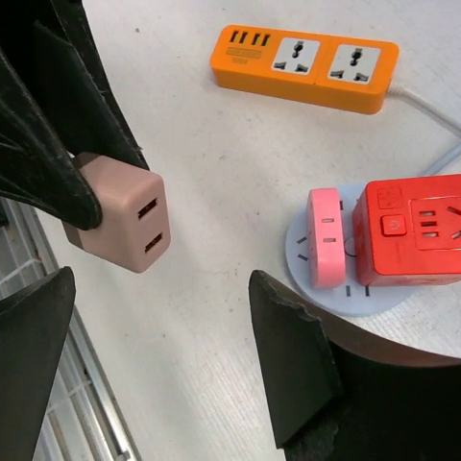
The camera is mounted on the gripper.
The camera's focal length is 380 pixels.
Suppose the lens faces south horizontally: is the red cube adapter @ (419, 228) more to the west or east of the image centre? west
From the camera's view, does putting your hand on the left side of the pink plastic plug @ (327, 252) and pushing move the pink plastic plug toward the red cube adapter? yes
Of the two sideways gaps around the pink plastic plug, is the gap to the left border the smaller one? no
